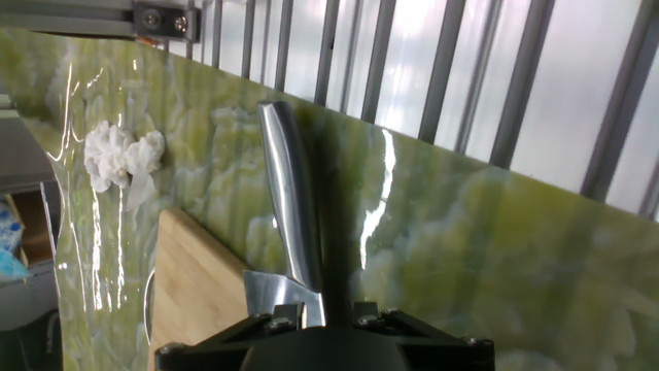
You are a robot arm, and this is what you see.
**Question:** Guess how far the point at 507,224 is from the lens. Answer in centimeters. Just the number.
**Answer:** 21.0

**Question:** I'm wondering how far the point at 601,269 is from the point at 109,21. Answer in centimeters. Just the number.
**Answer:** 36.0

**Question:** What's the range from the camera to the point at 601,269? Answer in centimeters. Just the number.
**Answer:** 18.5

**Question:** How far away from the viewer does the point at 602,97 sit? Answer in centimeters. Just the number.
**Answer:** 17.8

**Question:** Could you tell me how far apart the point at 602,97 and the point at 507,224 really are? Answer in centimeters. Just the number.
**Answer:** 6.5

**Question:** Distance of the point at 240,131 from the lens? Answer in centimeters. Just the number.
**Answer:** 34.6

**Question:** What's the front-to-back distance from the point at 457,241 to the point at 109,21, relative to the camera? Answer in centimeters. Just the number.
**Answer:** 12.7

